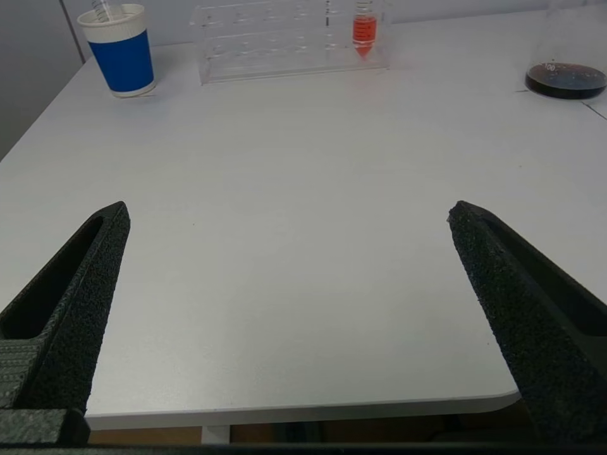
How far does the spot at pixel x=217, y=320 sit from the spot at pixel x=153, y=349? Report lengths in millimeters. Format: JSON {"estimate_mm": 41}
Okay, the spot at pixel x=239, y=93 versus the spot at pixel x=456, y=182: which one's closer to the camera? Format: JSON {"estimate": "spot at pixel x=456, y=182"}
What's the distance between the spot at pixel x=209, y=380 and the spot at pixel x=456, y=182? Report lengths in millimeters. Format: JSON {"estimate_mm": 247}
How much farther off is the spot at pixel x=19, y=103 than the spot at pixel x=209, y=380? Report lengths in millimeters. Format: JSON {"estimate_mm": 501}
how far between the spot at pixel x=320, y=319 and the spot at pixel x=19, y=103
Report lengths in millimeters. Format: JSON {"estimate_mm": 783}
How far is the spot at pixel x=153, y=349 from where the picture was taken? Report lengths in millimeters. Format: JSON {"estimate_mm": 233}
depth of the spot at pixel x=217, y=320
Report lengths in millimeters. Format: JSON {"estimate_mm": 247}
